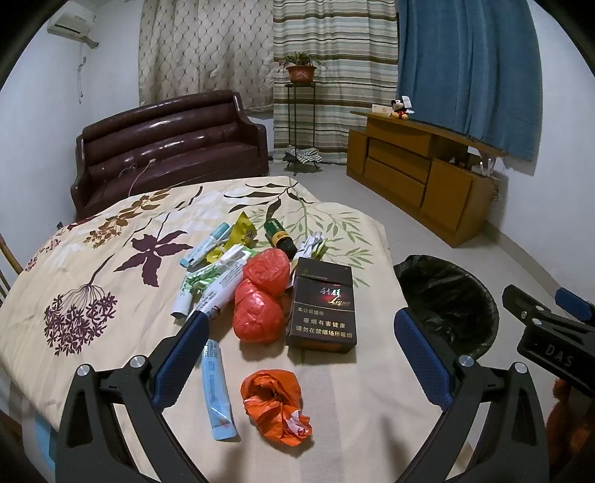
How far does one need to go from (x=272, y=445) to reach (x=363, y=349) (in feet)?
0.369

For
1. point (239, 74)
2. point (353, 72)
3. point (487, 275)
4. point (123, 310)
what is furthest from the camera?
point (239, 74)

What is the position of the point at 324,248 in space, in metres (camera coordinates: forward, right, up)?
(0.297, 0.030, 0.002)

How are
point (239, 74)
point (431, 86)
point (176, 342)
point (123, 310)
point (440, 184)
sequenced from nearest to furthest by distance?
point (176, 342) < point (123, 310) < point (440, 184) < point (431, 86) < point (239, 74)

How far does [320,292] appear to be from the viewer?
203 mm

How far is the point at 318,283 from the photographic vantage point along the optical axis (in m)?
0.209

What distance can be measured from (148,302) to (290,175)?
2.189 m

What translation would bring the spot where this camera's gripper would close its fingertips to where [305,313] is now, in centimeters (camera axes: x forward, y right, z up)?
(5.2, 0.4, -1.7)

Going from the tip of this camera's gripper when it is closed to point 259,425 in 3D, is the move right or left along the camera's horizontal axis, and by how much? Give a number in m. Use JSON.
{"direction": "left", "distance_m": 0.028}

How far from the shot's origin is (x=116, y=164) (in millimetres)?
1536

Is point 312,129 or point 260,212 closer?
point 260,212

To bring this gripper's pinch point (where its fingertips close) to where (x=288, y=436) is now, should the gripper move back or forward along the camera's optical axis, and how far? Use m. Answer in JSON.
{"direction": "back", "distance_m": 0.018}

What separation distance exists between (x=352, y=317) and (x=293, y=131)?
8.262 feet

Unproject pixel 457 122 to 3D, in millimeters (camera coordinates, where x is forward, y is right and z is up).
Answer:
(1312, 1273, 1042)

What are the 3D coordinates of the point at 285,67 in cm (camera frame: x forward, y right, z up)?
(175.6, -15.4, 184.3)

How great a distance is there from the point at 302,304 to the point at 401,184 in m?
1.660

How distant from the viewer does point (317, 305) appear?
0.627 ft

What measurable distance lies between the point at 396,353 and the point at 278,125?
2721 mm

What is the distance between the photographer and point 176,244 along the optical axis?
30.4 centimetres

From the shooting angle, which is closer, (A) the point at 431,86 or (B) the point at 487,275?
(B) the point at 487,275

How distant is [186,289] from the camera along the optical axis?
22.3 centimetres

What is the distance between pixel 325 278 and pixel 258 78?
2802 millimetres

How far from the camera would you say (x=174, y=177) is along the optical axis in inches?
63.10

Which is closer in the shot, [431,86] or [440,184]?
[440,184]

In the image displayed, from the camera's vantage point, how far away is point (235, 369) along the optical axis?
16.9 cm

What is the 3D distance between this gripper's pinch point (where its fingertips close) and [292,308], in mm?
56

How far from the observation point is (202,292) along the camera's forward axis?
20.6cm
